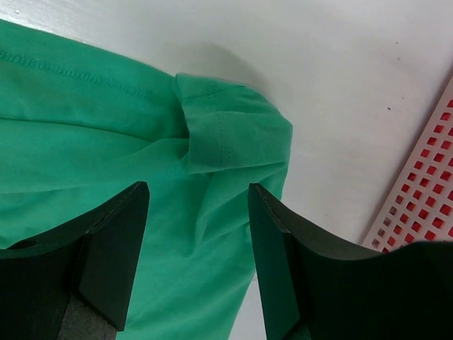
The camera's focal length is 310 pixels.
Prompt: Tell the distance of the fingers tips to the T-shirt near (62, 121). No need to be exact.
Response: Approximately 9 cm

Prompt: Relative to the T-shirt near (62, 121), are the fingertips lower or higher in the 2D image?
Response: Lower

